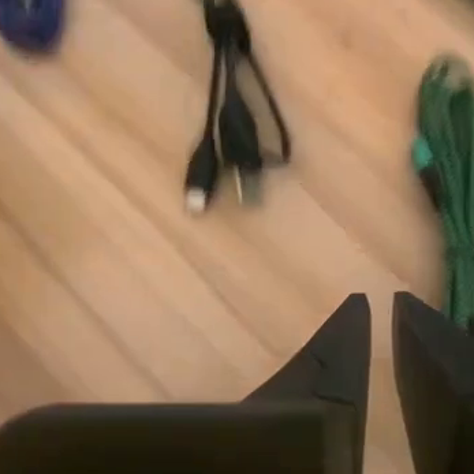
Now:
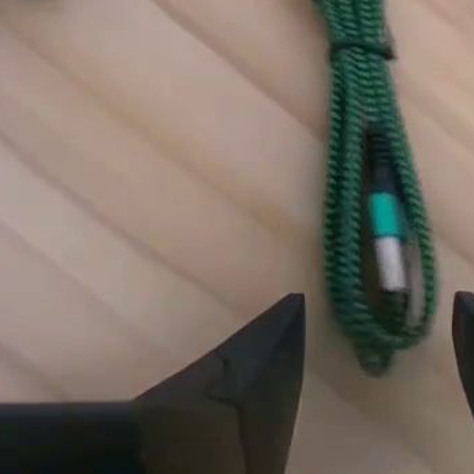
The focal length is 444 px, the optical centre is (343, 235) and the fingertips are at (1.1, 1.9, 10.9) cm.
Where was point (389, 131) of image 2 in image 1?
out of view
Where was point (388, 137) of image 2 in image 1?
out of view
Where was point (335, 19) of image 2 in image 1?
[452, 231]
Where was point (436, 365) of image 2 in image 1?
out of view
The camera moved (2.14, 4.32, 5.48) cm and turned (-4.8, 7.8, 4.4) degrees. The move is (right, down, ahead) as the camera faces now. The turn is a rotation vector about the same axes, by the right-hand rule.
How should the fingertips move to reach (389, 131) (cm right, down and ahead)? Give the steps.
In image 1: out of view, so can't triangulate
Depth ≈ 12.5 cm
Right of the camera = (x - centre x) · depth / focal length = (389 - 343) · 12.5 / 444 = 1.3 cm
Down from the camera = (y - centre y) · depth / focal length = (131 - 235) · 12.5 / 444 = -2.9 cm
From the fingertips = (right, down, depth) - fingertips = (1.3, -2.9, 12.5) - (1.1, 1.9, 10.9) = (0.2, -4.8, 1.6) cm
Between the fingers? no
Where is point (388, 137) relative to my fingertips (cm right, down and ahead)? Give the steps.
In image 1: out of view, so can't triangulate
Depth ≈ 12.5 cm
Right of the camera = (x - centre x) · depth / focal length = (388 - 343) · 12.5 / 444 = 1.3 cm
Down from the camera = (y - centre y) · depth / focal length = (137 - 235) · 12.5 / 444 = -2.8 cm
From the fingertips = (right, down, depth) - fingertips = (1.3, -2.8, 12.5) - (1.1, 1.9, 10.9) = (0.2, -4.7, 1.6) cm
Between the fingers? no
